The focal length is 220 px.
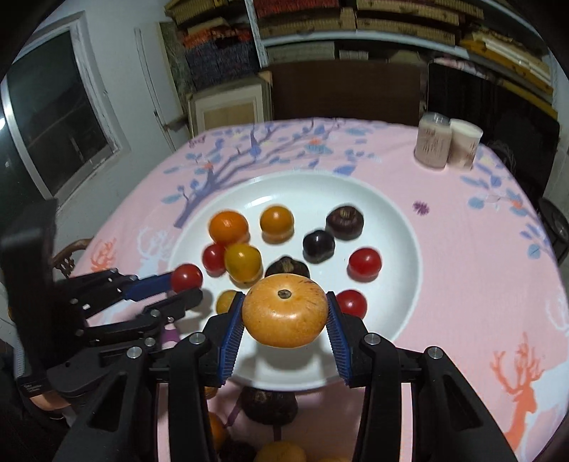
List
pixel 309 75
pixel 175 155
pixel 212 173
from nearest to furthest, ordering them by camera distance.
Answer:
pixel 212 173 → pixel 175 155 → pixel 309 75

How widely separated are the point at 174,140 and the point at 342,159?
1.43 meters

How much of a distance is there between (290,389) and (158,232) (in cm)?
30.4

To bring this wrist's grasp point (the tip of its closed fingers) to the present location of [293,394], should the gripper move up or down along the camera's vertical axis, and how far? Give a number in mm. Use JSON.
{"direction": "down", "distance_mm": 81}

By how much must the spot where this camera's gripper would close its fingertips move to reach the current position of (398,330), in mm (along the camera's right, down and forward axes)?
(82, 29, 8)

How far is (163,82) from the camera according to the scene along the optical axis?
3.313 ft

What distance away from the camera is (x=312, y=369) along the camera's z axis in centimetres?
14.7

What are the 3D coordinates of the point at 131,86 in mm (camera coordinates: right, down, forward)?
(-955, -966, 825)

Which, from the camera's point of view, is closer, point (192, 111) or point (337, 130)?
point (337, 130)

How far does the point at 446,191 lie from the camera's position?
0.897 ft

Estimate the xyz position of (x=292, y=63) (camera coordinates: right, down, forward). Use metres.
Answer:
(0.037, -0.994, 0.917)

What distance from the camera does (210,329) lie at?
0.09 meters

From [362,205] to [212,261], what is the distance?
18.2cm

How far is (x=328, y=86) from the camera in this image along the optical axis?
37.62 inches

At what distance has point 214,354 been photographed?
70mm

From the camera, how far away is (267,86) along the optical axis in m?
1.02

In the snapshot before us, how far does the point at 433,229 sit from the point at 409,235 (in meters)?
0.08

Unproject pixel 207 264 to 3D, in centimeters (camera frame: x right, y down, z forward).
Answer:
(-8.1, 2.3, 21.7)

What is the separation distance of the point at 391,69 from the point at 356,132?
0.82 m

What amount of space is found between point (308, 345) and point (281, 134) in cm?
45.2

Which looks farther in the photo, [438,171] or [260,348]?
[438,171]

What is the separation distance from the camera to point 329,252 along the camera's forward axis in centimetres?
21.5

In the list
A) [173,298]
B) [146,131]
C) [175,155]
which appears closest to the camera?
[173,298]

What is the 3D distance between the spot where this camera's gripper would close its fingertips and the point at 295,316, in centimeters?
3.3

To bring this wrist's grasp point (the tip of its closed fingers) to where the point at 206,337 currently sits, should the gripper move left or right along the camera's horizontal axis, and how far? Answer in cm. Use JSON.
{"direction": "left", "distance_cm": 3.2}

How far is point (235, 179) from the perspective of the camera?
1.197ft

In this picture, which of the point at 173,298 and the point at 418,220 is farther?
the point at 418,220
